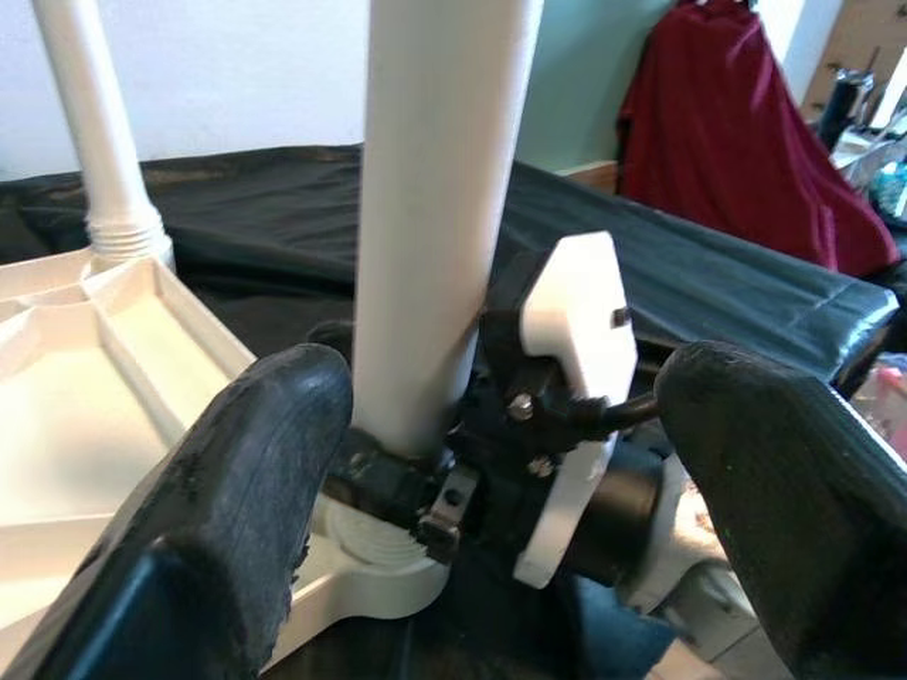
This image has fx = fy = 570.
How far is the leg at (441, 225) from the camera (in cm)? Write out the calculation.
Physical span ~ 3.9 cm
Endpoints: (358, 221), (497, 228)
Apparent span = sqrt((497 - 358)**2 + (228 - 221)**2) = 139 px
Depth = focal length * physical span / apparent span = 570 * 3.9 / 139 = 16.0 cm
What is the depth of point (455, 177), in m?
0.147
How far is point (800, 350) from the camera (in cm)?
44.6
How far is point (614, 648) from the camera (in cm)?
24.0
